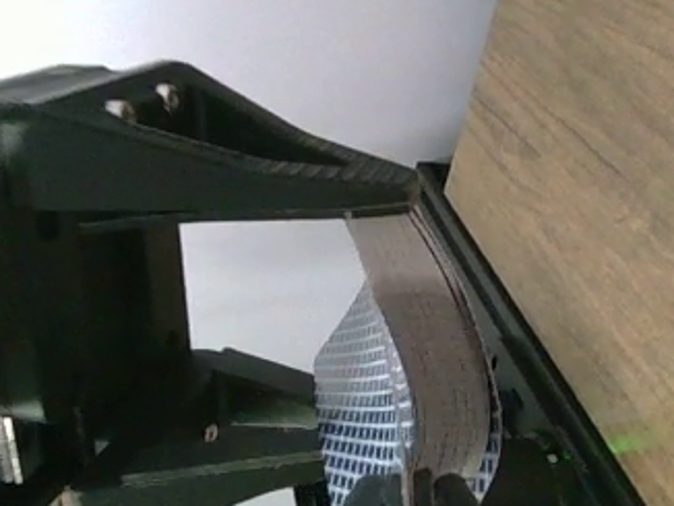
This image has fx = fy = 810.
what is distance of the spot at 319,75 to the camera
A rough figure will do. Approximately 61 cm.
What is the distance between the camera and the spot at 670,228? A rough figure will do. Approximately 36 cm.
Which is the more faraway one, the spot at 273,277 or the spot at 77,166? The spot at 273,277 is the farther one.
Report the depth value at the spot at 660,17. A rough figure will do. Its depth is about 37 cm.
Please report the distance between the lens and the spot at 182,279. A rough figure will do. Roughly 23 cm.
